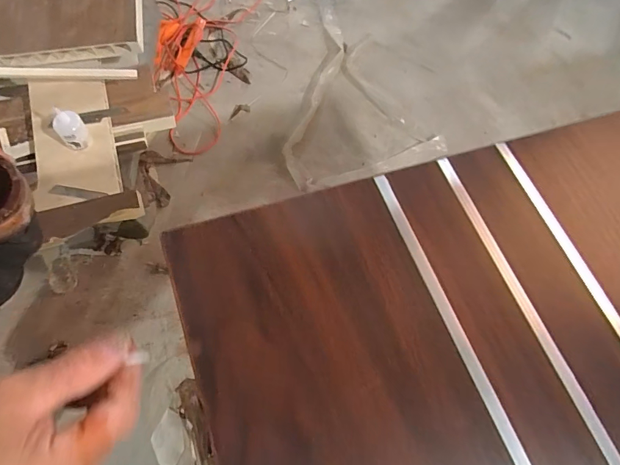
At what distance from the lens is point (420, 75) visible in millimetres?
1590

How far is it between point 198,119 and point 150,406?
0.845 meters

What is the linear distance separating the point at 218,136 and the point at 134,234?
0.413 meters

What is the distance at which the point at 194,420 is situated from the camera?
35.12 inches

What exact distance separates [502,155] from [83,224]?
61.6 centimetres

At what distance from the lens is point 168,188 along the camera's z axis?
1156mm

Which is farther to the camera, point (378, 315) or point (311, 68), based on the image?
point (311, 68)

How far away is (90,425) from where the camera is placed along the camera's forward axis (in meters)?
0.184

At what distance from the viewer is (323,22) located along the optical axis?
4.945 feet

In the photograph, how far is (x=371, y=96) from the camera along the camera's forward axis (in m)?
1.510

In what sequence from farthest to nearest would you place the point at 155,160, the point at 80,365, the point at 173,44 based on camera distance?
the point at 173,44 → the point at 155,160 → the point at 80,365

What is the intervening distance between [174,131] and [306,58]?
0.572m

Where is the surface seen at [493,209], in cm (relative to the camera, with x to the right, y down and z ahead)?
(12.7, -1.7, 30.6)

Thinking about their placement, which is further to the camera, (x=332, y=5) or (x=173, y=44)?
(x=332, y=5)

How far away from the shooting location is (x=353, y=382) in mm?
225

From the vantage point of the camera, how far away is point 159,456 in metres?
0.890

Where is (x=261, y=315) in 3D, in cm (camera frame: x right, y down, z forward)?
(-2.8, 4.6, 22.3)

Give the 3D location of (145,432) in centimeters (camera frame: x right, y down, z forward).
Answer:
(-38.2, 46.1, 89.1)

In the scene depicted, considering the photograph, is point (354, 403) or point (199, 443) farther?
point (199, 443)

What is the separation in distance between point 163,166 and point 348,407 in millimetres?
1100

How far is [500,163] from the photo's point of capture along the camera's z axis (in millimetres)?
307

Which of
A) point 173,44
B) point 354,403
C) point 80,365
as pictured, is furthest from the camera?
point 173,44

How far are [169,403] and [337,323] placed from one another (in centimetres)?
85.4
